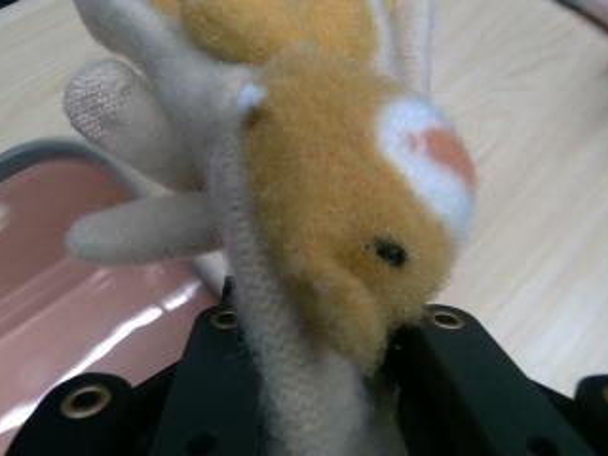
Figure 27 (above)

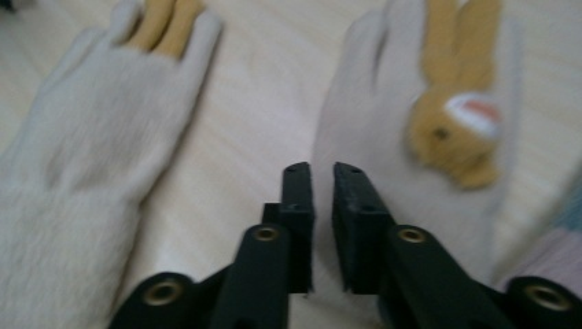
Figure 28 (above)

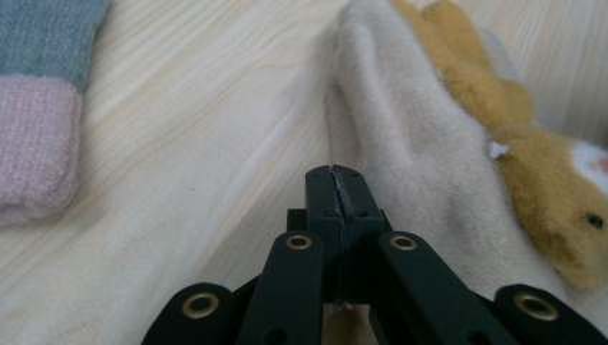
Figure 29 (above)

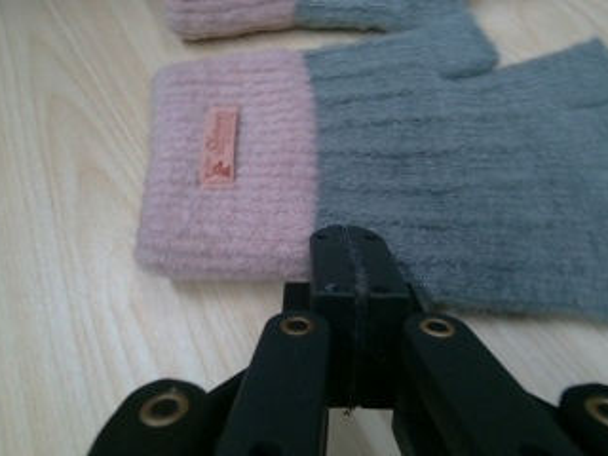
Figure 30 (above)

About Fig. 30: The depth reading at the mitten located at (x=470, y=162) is 110 millimeters.
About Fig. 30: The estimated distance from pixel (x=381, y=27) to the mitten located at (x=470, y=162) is 79 millimeters.
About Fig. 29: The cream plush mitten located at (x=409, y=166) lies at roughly 97 millimeters from the camera.
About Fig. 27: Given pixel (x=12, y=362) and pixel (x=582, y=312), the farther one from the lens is pixel (x=582, y=312).
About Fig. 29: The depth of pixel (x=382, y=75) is 116 millimeters.
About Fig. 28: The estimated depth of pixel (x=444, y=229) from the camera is 112 millimeters.
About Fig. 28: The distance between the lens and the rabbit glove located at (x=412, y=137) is 130 millimeters.
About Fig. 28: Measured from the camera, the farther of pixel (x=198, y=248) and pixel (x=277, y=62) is pixel (x=277, y=62).
